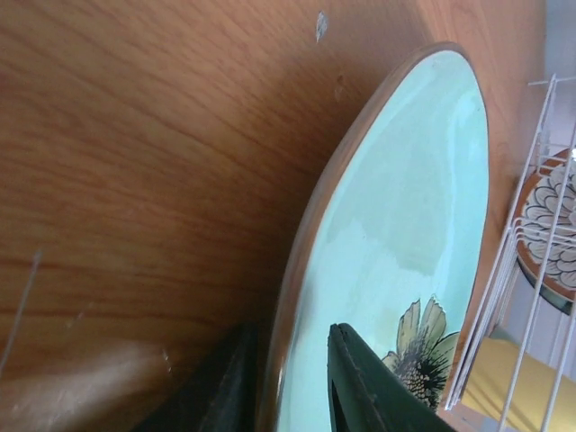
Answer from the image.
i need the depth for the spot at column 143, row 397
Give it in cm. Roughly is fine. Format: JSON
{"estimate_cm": 8}
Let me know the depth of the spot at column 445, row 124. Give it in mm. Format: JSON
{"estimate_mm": 150}
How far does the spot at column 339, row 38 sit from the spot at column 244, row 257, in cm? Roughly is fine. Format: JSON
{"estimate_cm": 7}
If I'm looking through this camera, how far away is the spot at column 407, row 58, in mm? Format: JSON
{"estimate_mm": 92}
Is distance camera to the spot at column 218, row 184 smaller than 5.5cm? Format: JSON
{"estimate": false}
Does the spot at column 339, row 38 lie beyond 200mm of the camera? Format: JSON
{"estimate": false}
